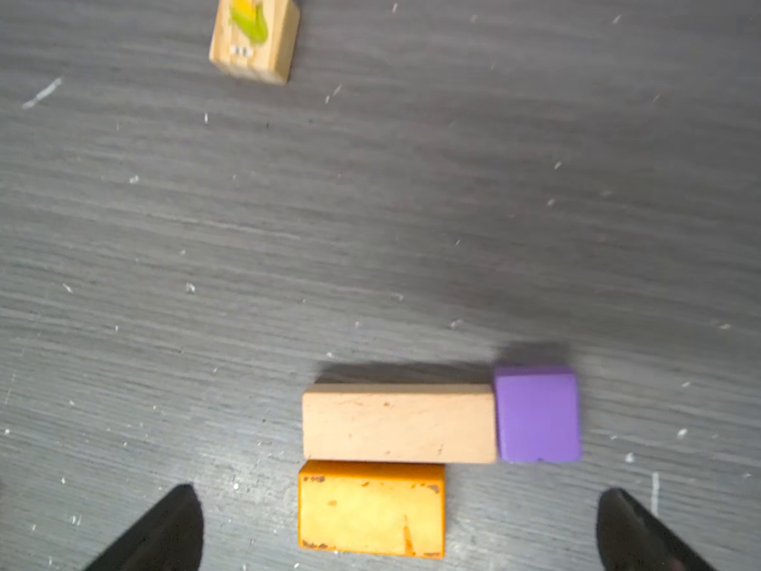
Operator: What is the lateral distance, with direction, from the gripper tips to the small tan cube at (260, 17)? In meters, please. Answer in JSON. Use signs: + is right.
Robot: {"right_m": -0.054}
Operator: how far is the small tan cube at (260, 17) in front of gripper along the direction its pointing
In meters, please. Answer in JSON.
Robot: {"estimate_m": 0.138}
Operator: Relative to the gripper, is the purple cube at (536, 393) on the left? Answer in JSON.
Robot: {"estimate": false}
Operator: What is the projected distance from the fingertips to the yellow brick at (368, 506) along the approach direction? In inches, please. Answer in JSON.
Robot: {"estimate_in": 1.9}
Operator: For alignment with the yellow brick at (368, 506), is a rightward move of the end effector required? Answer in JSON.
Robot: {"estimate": false}
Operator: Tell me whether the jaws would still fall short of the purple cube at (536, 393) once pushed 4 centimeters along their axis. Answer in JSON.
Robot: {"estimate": true}
